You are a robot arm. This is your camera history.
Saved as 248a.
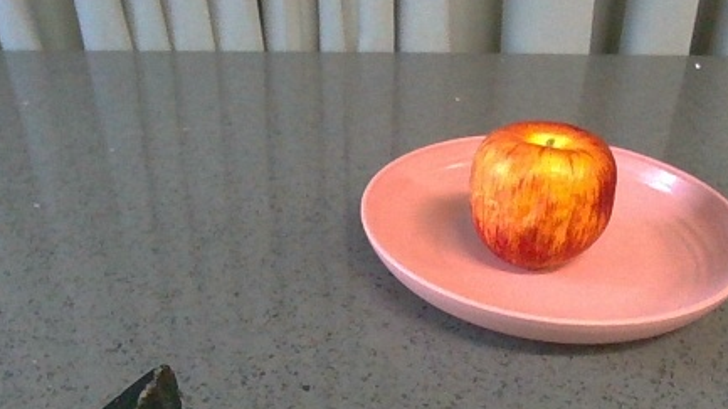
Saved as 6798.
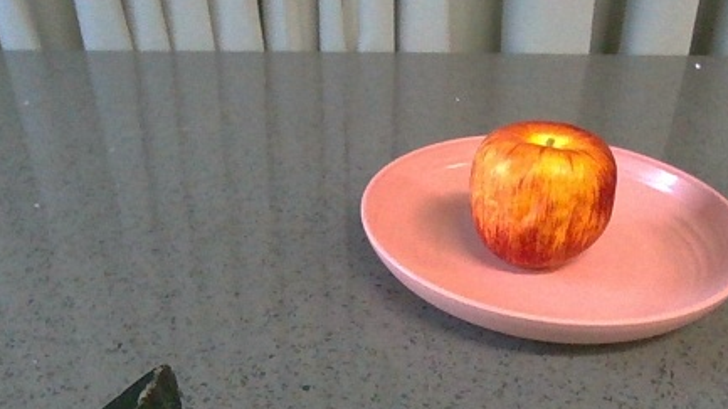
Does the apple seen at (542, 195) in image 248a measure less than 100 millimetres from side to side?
yes
